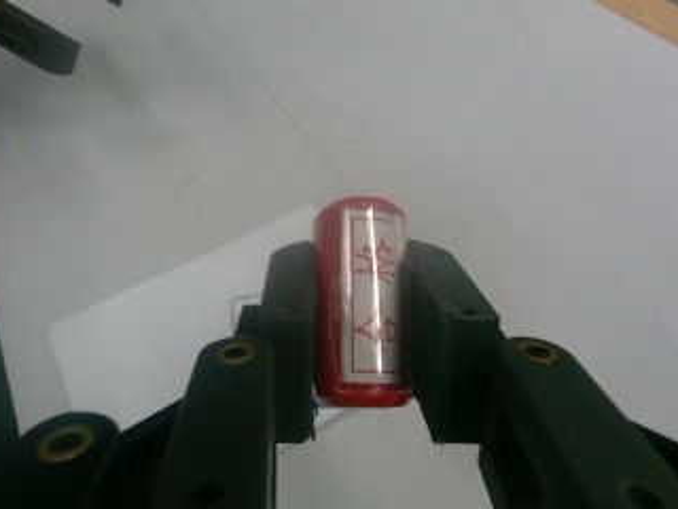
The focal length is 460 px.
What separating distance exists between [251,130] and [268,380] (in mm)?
261

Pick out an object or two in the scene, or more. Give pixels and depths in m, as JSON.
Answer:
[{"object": "stamp", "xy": [361, 304], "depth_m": 0.093}]

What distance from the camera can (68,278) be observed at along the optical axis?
0.233m

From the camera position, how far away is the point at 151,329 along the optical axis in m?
0.218

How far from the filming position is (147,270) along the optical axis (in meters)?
0.238

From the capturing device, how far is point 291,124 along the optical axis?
0.305 metres

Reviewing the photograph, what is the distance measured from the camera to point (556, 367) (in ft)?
0.226

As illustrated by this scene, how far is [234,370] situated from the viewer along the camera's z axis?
66 millimetres

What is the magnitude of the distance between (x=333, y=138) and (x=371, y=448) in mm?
189

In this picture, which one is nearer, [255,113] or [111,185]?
[111,185]

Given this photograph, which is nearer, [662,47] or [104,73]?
[104,73]

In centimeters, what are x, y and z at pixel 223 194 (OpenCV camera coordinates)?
(-6.9, -3.6, 27.0)

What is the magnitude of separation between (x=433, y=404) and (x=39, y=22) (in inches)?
10.29

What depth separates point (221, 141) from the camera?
29.4 centimetres

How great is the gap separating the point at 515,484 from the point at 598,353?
0.186m

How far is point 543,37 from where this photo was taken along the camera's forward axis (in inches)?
14.65

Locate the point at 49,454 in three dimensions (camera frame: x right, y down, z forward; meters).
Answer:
(-0.035, 0.024, 0.054)

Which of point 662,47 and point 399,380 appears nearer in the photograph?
point 399,380
